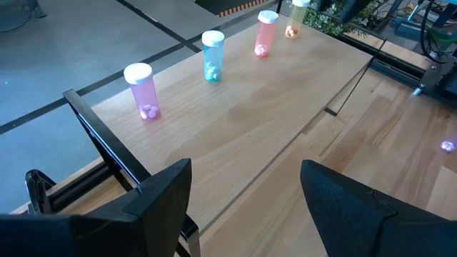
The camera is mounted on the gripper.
What's the actual width across the pink bottle at (138, 75)? Report lengths in millimetres. A rough figure will do.
22 mm.

How far does the camera sit from the pink bottle at (138, 75)? Report lengths in millimetres. A rough figure will do.
220 mm.

Roughly how far is the white ribbed cap at (268, 16) from the pink bottle at (138, 75) in the actual scene? Report lengths in millimetres. A rough figure will do.
203 mm.

